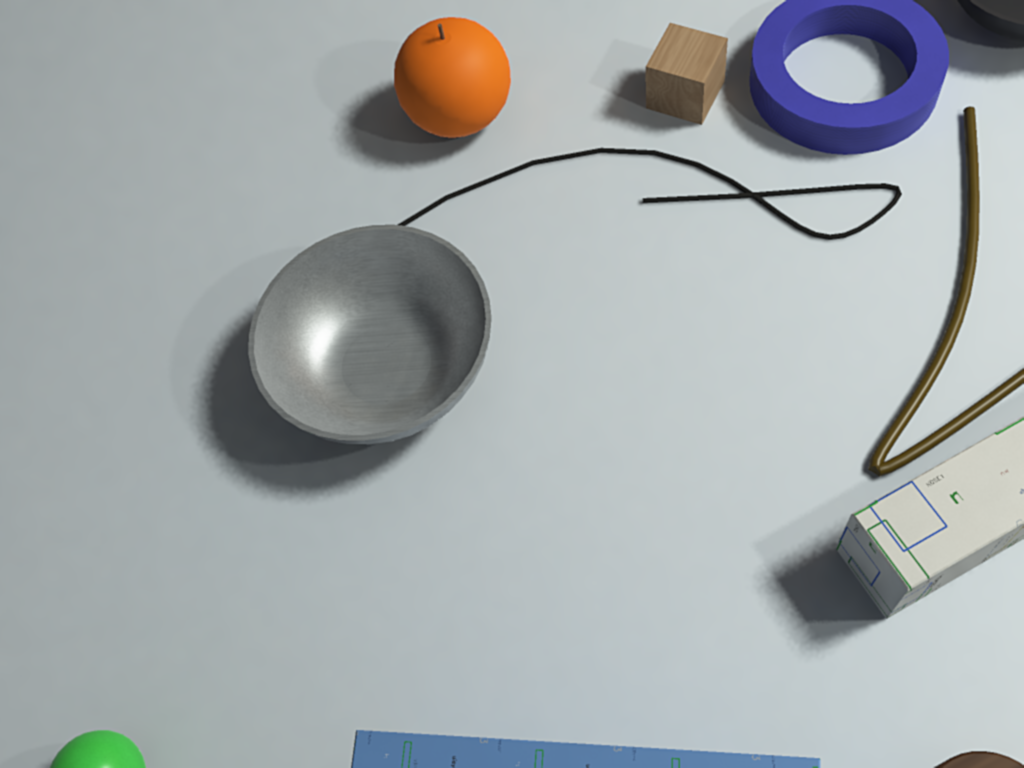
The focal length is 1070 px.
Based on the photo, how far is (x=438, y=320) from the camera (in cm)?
59.9

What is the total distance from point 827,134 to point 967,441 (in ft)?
0.634

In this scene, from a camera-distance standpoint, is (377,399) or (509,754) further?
(377,399)

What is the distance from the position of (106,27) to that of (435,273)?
340 millimetres

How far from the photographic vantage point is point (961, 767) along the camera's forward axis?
0.430 metres

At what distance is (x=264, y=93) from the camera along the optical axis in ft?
2.299

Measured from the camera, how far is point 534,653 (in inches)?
20.33

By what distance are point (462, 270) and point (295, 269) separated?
0.092 m

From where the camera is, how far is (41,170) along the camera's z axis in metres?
0.694

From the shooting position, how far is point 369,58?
0.704 m

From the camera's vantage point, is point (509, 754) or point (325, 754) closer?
point (509, 754)

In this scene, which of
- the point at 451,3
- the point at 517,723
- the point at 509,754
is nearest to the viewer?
the point at 509,754

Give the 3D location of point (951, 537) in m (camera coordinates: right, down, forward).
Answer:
(0.192, 0.067, 0.468)

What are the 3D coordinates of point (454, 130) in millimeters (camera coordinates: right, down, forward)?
(-34, -150, 636)

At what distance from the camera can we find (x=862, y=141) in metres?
0.613

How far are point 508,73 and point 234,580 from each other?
328 millimetres

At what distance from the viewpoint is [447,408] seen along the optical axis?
535 mm
